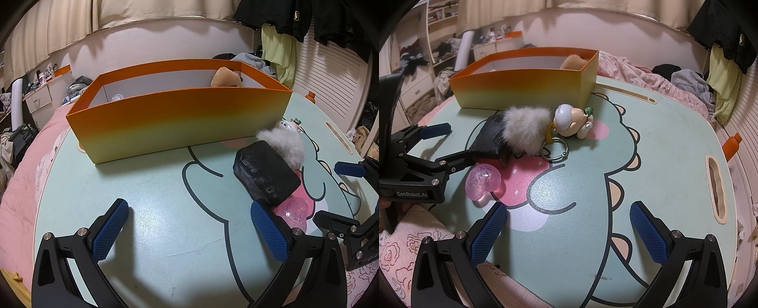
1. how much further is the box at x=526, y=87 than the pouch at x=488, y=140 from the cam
3.6 centimeters.
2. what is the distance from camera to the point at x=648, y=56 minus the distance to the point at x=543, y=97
72.3 centimeters.
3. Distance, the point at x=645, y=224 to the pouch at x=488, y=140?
14.5 centimeters.
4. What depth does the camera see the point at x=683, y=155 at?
14.6 centimeters.
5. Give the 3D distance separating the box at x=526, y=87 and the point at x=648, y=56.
134.0 centimeters.
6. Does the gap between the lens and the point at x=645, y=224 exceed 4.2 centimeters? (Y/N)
Y.
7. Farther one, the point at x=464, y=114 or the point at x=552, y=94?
The point at x=464, y=114.
